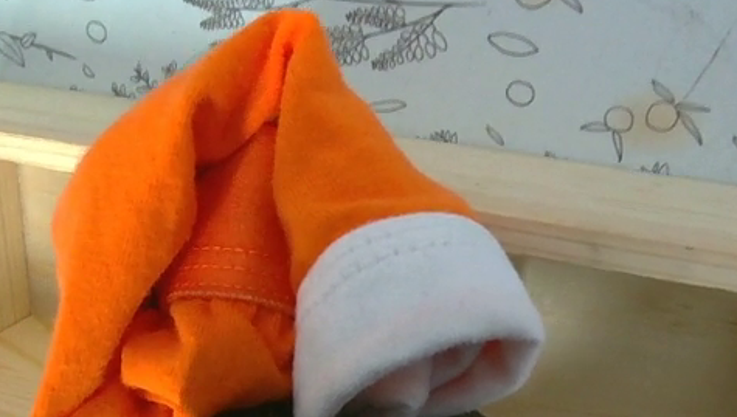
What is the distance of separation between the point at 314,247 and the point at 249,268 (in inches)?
0.45

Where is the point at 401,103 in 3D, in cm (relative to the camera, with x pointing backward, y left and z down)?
(-16.9, -0.8, -2.6)

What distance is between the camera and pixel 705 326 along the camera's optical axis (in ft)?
0.530

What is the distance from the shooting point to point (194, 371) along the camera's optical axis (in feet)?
0.322

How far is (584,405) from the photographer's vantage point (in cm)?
17.6

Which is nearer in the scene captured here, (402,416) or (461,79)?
(402,416)

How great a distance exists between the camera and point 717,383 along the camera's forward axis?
165 millimetres

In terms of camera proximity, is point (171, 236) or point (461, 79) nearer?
point (171, 236)

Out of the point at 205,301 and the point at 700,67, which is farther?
the point at 700,67

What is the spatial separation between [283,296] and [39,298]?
15.2cm

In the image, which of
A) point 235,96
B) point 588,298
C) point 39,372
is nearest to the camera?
point 235,96

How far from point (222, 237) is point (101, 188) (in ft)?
0.072

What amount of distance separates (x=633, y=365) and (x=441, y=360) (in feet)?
0.323

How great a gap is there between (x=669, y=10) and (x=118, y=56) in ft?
0.459

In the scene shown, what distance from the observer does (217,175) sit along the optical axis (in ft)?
0.358

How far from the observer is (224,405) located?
9.7 cm

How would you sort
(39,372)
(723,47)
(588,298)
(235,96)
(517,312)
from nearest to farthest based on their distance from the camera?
1. (517,312)
2. (235,96)
3. (723,47)
4. (588,298)
5. (39,372)

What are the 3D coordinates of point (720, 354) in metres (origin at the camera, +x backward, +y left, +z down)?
(-0.162, -0.086, 0.036)

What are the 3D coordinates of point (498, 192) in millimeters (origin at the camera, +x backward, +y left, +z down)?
(-132, -25, -3)

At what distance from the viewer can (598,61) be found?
0.504ft

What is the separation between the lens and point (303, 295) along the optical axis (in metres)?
0.094

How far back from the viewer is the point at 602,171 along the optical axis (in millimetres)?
155

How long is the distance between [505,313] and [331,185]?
3.3 cm
